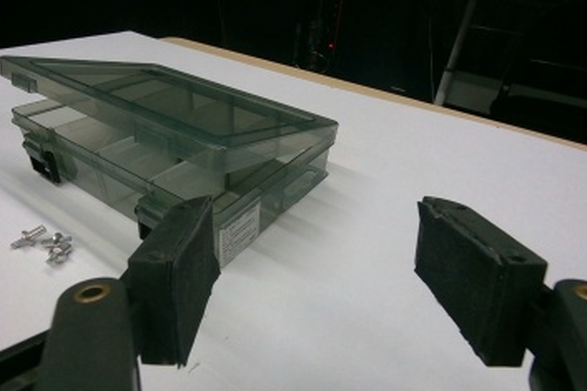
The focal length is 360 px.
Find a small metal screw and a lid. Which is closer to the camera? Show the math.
Small metal screw: at (27, 240), depth ≈ 20.7 cm
Lid: at (188, 105), depth ≈ 32.4 cm
Compare the depths: 20.7 < 32.4
Closer: small metal screw
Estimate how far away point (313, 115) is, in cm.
27.2
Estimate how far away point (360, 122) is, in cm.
38.8
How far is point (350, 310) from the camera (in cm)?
19.2
